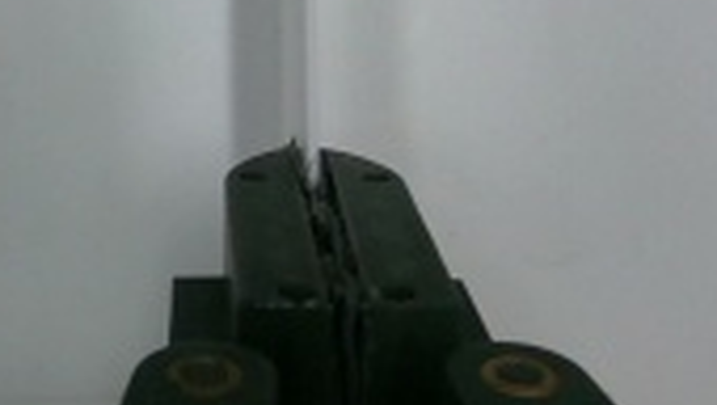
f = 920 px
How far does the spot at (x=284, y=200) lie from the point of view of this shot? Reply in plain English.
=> The camera is separated from the spot at (x=284, y=200) by 4.8 inches.
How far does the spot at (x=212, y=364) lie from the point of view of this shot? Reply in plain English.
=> The camera is separated from the spot at (x=212, y=364) by 3.2 inches.
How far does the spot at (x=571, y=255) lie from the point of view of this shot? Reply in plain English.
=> The camera is separated from the spot at (x=571, y=255) by 7.5 inches.
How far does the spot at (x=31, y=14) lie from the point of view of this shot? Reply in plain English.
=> The camera is separated from the spot at (x=31, y=14) by 6.8 inches.
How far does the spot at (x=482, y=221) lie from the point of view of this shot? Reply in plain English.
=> The camera is separated from the spot at (x=482, y=221) by 7.3 inches.
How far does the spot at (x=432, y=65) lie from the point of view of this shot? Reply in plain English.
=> The camera is separated from the spot at (x=432, y=65) by 7.2 inches.
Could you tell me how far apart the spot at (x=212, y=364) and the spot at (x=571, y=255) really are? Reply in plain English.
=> Between the spot at (x=212, y=364) and the spot at (x=571, y=255), the distance is 4.8 inches.
